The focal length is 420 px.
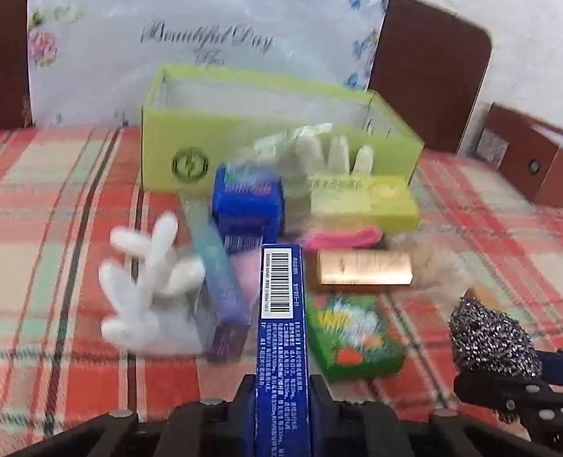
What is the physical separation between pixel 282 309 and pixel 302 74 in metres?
0.477

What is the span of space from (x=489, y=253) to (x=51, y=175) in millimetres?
489

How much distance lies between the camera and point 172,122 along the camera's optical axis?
0.351 m

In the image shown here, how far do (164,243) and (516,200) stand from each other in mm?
545

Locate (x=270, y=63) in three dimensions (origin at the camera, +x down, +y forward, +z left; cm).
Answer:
(-22.5, 53.5, 1.5)

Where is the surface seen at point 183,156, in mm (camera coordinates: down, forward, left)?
(-68, 374, 90)

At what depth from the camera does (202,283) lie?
249mm

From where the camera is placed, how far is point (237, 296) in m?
0.243

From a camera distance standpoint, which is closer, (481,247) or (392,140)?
(392,140)

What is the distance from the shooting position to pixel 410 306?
0.329 meters

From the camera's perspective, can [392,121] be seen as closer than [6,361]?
No

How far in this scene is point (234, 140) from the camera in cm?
37.1

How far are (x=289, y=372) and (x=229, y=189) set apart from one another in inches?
8.29

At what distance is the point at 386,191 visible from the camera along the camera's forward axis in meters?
0.372

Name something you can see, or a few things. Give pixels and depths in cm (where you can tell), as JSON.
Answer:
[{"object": "scourer", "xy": [491, 338]}, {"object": "open light-green box", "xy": [167, 136], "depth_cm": 35.8}, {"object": "small green box", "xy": [354, 338], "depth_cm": 26.0}, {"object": "white glove", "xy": [145, 290], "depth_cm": 24.3}, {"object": "blue medicine box", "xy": [282, 330], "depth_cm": 13.9}]

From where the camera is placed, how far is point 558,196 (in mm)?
582

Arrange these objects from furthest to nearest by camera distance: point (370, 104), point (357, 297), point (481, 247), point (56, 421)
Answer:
point (370, 104) > point (481, 247) > point (357, 297) > point (56, 421)

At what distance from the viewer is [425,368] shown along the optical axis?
274mm
